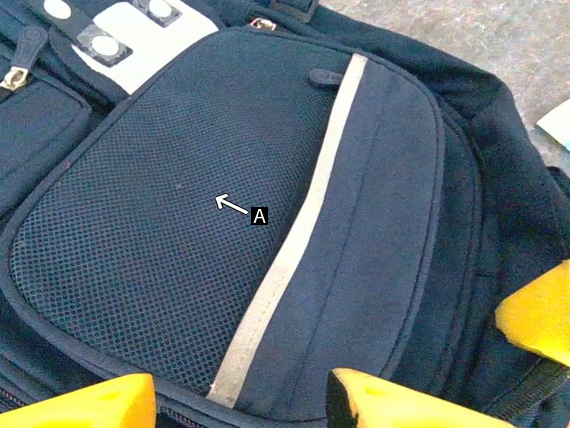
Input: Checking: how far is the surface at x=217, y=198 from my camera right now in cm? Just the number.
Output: 18.3
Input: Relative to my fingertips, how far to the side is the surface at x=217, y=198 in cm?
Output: 1.0 left
